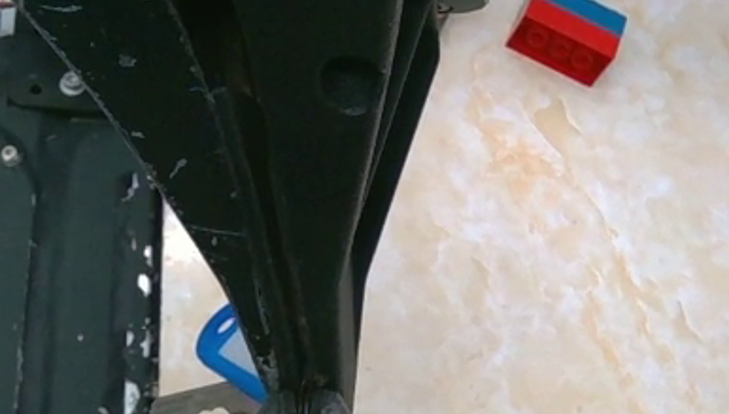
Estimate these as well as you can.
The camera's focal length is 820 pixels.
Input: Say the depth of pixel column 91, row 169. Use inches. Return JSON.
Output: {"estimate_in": 17.2}
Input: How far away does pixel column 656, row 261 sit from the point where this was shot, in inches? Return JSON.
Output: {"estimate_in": 19.8}
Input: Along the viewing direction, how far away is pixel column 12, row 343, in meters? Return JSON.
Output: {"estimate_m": 0.380}
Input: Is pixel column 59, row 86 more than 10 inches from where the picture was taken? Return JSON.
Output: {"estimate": true}
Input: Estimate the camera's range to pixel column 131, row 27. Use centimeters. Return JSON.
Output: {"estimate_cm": 9.5}
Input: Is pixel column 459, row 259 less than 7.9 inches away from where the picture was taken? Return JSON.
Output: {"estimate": false}
